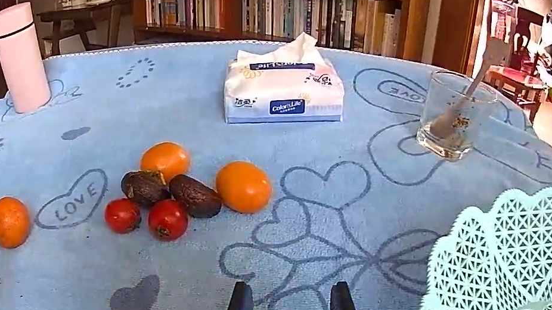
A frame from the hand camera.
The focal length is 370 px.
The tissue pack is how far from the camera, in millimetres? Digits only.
367
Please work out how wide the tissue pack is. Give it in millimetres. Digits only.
122
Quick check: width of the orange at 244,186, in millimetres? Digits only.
41
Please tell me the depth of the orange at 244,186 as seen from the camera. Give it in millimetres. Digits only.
263
